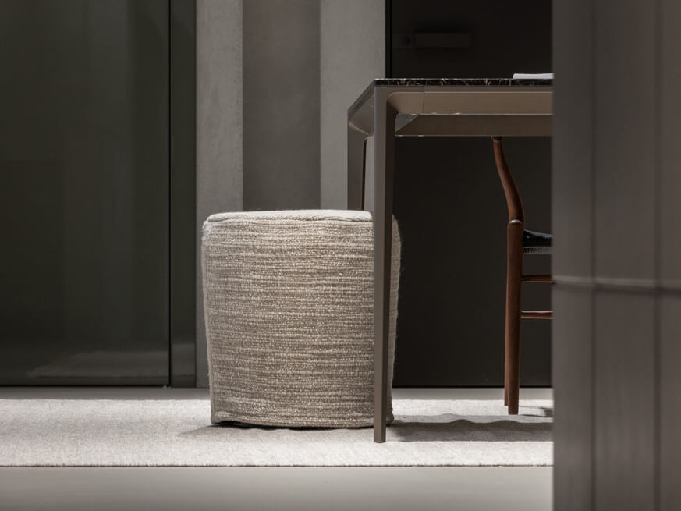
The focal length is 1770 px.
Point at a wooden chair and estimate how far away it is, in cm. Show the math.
Pixel: (516, 277)
Edges: (501, 136), (516, 412)
Size in pixels = sqrt((516 - 501)**2 + (412 - 136)**2) = 276 px
True size ~ 65.7 cm
Depth = focal length * true size / size in pixels = 1770 * 65.7 / 276 = 421.3 cm
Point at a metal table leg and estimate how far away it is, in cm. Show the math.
Pixel: (381, 256)
Edges: (378, 441), (384, 93)
Size in pixels = sqrt((384 - 378)**2 + (441 - 93)**2) = 348 px
True size ~ 68.4 cm
Depth = focal length * true size / size in pixels = 1770 * 68.4 / 348 = 347.9 cm
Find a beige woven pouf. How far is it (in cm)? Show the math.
Pixel: (293, 316)
Edges: (286, 210), (299, 425)
Size in pixels = sqrt((299 - 286)**2 + (425 - 210)**2) = 215 px
True size ~ 45.1 cm
Depth = focal length * true size / size in pixels = 1770 * 45.1 / 215 = 371.3 cm
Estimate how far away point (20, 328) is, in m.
5.027
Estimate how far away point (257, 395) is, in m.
3.737
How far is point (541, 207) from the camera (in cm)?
506.6
